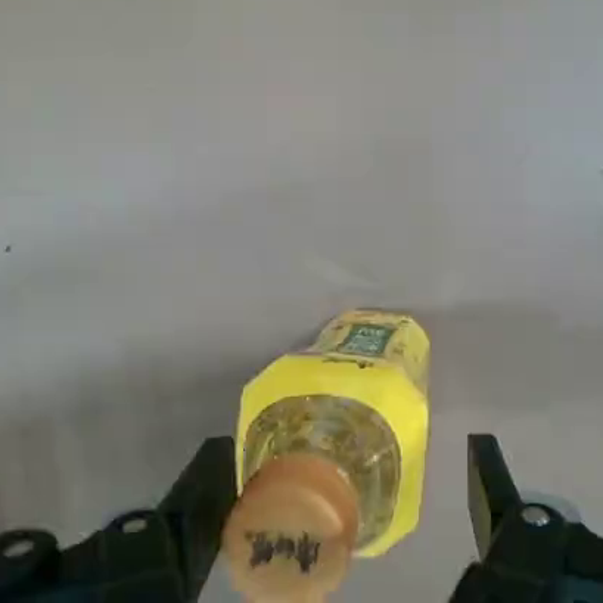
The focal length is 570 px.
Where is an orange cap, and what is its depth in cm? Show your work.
Position in the image: (288, 540)
Edge pixels: (224, 528), (357, 528)
Apparent size = 357 - 224 = 133 px
True size ~ 3.1 cm
Distance = focal length * true size / apparent size = 570 * 3.1 / 133 = 13.3 cm
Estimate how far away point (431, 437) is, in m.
0.337
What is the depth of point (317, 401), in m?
0.169
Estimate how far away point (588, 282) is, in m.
0.332
